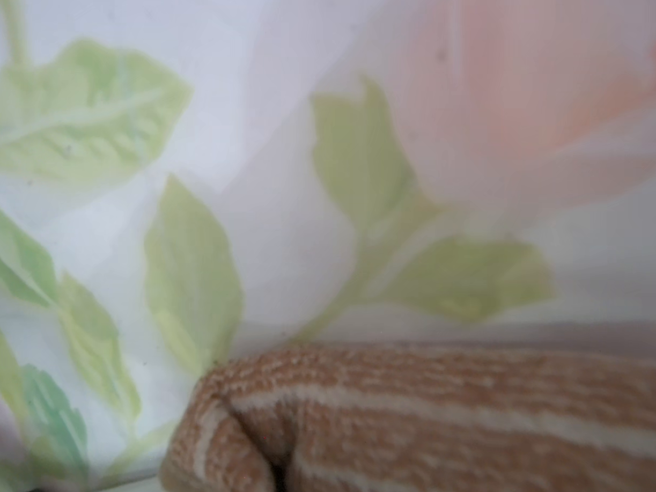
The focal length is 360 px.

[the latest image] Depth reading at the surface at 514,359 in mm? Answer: 76
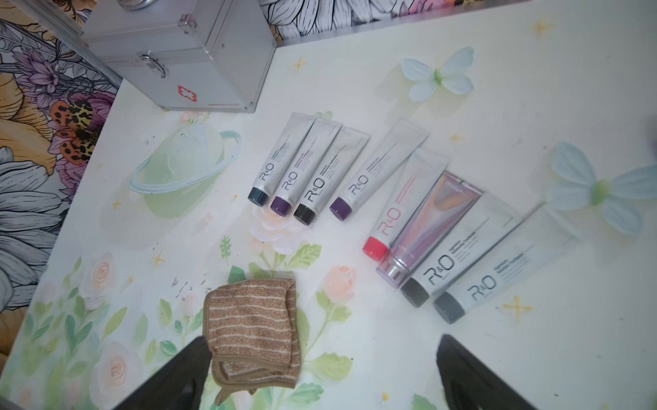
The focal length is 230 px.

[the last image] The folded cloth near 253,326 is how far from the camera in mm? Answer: 295
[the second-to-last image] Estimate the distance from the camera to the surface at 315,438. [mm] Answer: 75
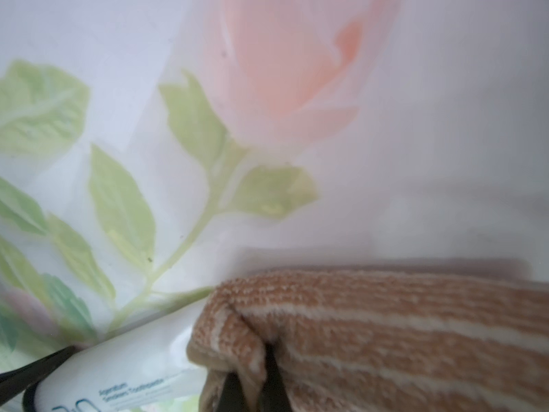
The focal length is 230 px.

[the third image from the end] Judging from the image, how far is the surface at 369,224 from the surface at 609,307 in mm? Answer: 43
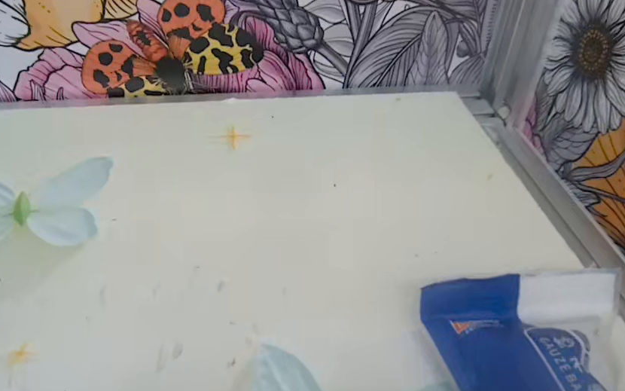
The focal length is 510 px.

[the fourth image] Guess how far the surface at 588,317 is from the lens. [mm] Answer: 282
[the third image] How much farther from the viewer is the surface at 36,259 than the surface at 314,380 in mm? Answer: 31
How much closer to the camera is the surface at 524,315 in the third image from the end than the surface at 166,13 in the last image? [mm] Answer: 167
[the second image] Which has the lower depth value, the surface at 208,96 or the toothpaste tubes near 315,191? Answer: toothpaste tubes near 315,191
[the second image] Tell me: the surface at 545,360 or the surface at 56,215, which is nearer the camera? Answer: surface at 545,360
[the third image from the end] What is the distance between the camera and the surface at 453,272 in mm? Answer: 261
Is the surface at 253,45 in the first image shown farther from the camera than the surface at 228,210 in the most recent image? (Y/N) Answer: N.
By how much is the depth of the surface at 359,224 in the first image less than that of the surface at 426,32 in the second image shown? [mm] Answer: 314
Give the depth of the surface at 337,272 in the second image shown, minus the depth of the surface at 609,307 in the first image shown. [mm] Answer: 239
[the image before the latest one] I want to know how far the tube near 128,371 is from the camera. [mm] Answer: 98
